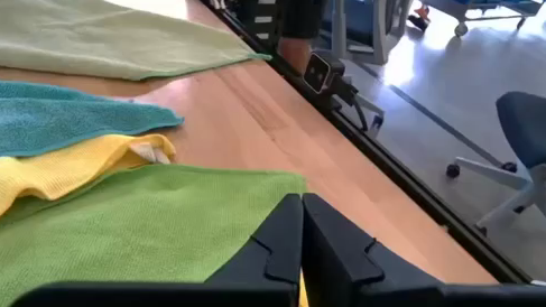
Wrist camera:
In camera coordinates, point (387, 34) has a depth of 64 inches.
The direct distance between point (151, 105) and point (163, 273) works out to 8 inches.
The estimated depth of point (289, 188) from the camera is 14 inches.
